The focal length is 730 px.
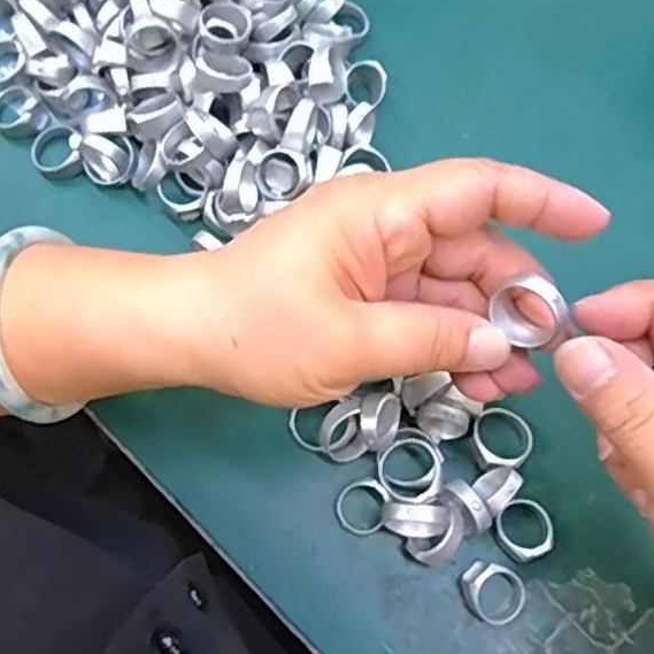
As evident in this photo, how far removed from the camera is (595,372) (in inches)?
7.99

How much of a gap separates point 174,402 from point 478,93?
214mm

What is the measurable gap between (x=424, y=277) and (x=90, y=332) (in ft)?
0.356

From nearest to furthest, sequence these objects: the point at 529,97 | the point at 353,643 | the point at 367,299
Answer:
the point at 367,299, the point at 353,643, the point at 529,97

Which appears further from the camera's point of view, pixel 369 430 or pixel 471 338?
pixel 369 430

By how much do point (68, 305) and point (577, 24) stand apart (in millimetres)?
306

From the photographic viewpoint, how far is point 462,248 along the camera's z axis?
0.230 m

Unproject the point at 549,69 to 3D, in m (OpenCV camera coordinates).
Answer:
(0.112, -0.130, 0.378)

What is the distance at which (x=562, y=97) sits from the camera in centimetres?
37.1

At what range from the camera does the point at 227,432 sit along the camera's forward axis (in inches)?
12.08

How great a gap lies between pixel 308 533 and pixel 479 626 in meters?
0.076

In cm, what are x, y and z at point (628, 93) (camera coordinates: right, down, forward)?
(14.8, -11.5, 37.1)

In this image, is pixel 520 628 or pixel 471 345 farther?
pixel 520 628

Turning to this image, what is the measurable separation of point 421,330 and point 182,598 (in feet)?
0.400

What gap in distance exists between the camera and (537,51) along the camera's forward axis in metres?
0.382

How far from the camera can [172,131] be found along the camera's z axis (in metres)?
0.319

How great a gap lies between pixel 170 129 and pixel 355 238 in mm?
147

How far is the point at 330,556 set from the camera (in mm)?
294

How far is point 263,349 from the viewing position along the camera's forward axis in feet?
0.686

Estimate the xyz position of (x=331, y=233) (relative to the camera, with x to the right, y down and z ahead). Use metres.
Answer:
(0.001, -0.026, 0.208)

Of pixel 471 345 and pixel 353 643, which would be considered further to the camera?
pixel 353 643

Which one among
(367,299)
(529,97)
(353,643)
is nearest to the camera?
(367,299)

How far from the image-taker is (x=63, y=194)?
13.44 inches
